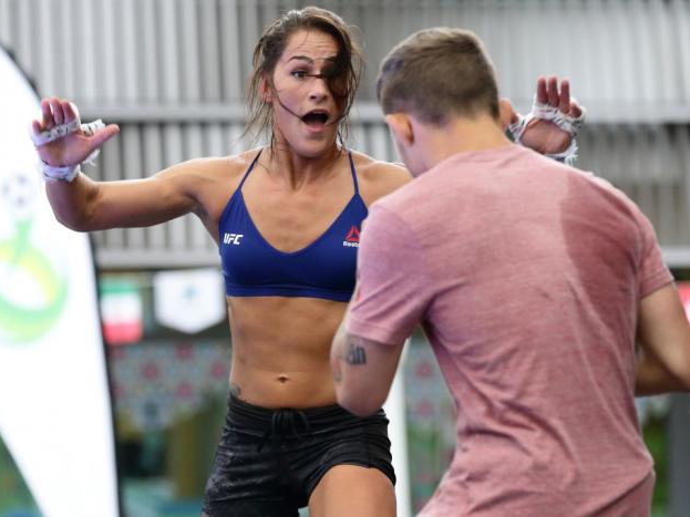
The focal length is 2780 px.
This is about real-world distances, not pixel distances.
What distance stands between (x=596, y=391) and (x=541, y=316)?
148 mm

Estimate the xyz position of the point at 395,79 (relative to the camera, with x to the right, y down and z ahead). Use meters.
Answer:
(0.09, -0.31, 4.78)

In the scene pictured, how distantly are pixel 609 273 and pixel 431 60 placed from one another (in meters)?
0.50

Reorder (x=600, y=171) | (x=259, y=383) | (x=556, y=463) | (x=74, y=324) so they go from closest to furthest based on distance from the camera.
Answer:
(x=556, y=463)
(x=259, y=383)
(x=74, y=324)
(x=600, y=171)

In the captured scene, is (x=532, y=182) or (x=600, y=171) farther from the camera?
(x=600, y=171)

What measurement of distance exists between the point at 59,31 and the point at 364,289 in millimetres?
10835

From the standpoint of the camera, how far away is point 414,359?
17.1m

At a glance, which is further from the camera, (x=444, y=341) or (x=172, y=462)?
(x=172, y=462)

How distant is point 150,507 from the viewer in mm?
17369

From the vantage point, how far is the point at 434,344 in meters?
4.66

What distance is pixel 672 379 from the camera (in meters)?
4.74

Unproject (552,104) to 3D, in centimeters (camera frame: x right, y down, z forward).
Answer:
(44, -33, 596)

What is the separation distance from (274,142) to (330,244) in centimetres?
43

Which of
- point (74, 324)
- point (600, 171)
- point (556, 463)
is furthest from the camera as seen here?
point (600, 171)

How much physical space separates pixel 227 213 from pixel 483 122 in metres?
1.86

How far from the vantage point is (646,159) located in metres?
16.2

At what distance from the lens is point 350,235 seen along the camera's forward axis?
6.34 metres

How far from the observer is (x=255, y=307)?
6.43 meters

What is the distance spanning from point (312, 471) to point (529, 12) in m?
9.85

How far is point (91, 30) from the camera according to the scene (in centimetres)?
1536

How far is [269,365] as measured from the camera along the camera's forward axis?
21.1 ft

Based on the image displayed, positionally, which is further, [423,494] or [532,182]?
[423,494]

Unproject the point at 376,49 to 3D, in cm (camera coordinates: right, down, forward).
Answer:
(17, -117, 1557)
